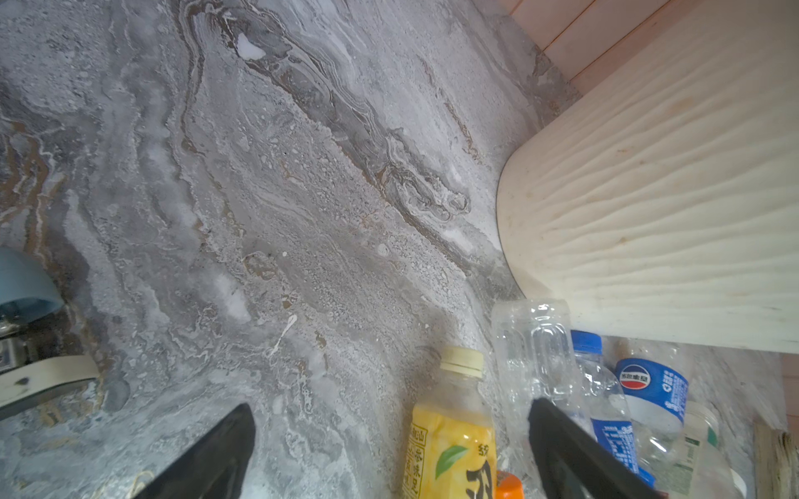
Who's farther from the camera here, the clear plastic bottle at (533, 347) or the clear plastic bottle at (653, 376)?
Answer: clear plastic bottle at (653, 376)
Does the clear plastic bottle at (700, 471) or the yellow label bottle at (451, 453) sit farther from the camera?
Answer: clear plastic bottle
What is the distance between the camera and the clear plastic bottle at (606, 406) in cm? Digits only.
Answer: 26.4
